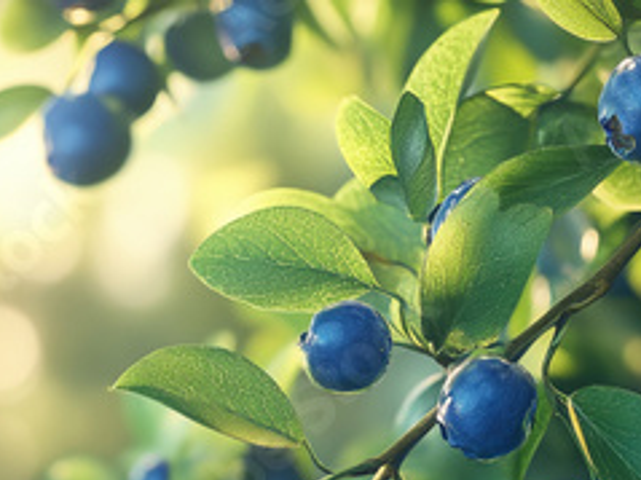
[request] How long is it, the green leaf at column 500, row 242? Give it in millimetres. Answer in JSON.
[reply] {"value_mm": 27}
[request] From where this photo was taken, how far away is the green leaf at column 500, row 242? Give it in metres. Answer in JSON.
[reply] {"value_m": 0.20}
